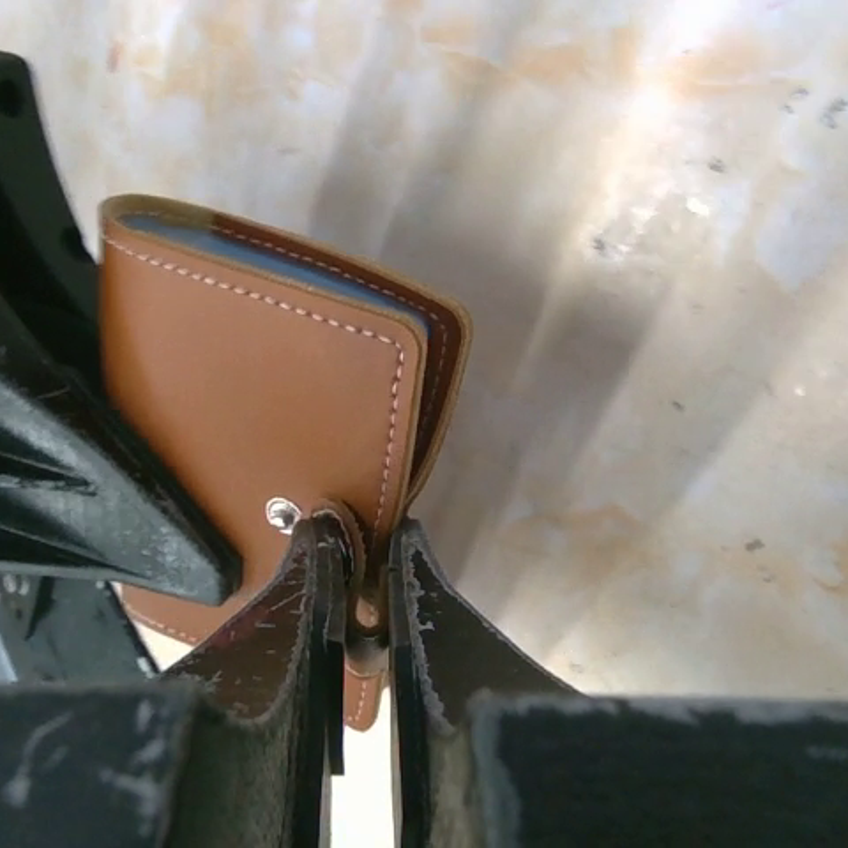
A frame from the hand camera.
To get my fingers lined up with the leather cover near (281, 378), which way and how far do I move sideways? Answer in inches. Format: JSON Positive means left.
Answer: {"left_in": 0.6}
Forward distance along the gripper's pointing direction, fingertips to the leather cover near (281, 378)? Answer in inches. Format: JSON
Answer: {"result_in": 0.5}
